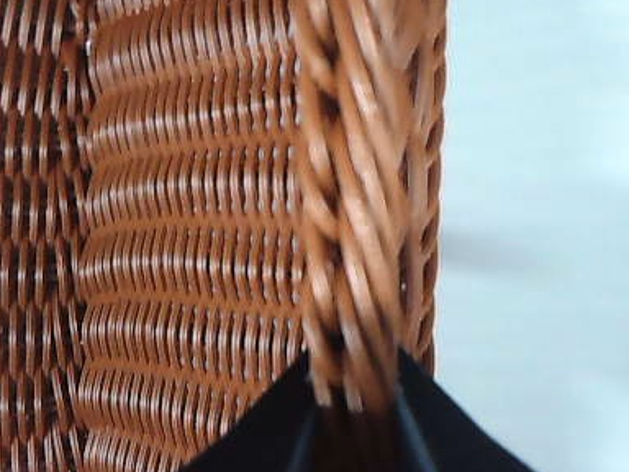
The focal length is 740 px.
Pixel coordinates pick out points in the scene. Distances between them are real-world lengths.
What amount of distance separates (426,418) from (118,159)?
0.502ft

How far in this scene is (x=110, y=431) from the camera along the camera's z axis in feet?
0.729

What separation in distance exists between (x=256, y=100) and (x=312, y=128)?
8.8cm

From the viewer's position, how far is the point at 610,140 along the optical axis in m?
0.249

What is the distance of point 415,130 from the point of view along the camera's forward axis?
0.399ft

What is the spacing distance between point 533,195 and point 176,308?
0.429 ft

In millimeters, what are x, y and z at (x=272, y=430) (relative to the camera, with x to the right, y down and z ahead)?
(-6, 29, 111)

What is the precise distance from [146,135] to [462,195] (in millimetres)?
117

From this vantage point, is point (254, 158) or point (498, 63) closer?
point (254, 158)

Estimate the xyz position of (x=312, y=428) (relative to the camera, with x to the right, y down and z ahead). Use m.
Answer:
(0.000, 0.027, 0.104)

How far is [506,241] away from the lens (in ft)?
0.854

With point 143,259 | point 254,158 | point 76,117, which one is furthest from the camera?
point 76,117

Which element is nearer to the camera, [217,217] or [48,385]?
[217,217]

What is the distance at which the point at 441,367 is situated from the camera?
263 mm

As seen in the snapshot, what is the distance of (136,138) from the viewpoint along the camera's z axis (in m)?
0.225

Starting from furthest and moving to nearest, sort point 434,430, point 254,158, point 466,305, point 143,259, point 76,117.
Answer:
point 466,305
point 76,117
point 143,259
point 254,158
point 434,430

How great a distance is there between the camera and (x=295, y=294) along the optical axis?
0.186m

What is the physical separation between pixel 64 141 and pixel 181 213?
55mm

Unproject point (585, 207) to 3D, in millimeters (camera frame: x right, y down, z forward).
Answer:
(93, -10, 249)

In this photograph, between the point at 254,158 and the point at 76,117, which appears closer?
the point at 254,158

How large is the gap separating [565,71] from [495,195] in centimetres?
5.1

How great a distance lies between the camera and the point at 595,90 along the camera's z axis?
0.833 feet

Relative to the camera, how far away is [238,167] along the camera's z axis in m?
0.198
